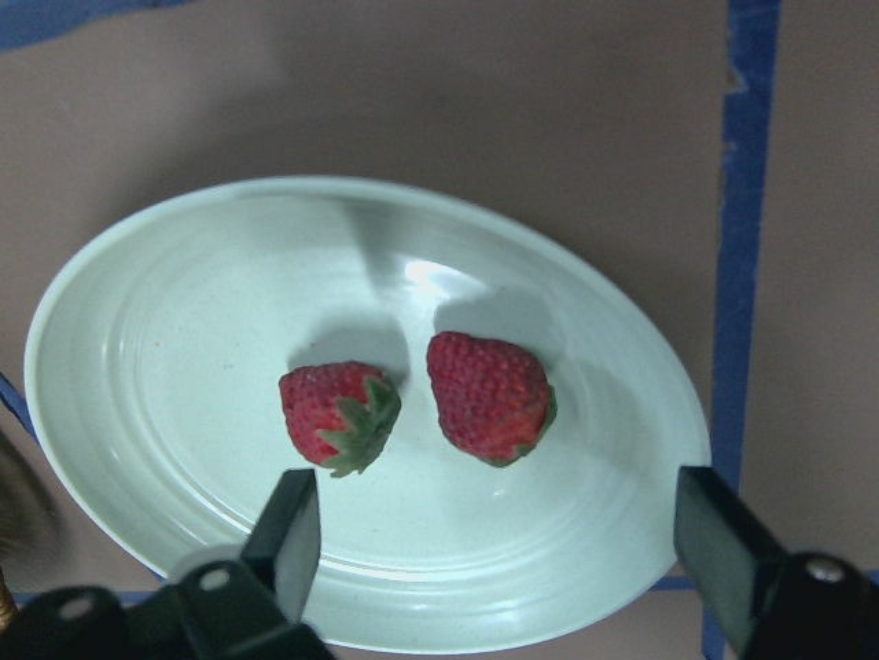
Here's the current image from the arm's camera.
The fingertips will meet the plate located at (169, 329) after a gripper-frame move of 3.6 in to the left, 1.3 in up and 1.1 in forward.
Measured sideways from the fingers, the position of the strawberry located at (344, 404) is 1.6 in to the left.
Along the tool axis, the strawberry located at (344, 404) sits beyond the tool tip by 0.5 in.
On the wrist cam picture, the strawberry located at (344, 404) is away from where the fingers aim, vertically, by 0.6 in up.
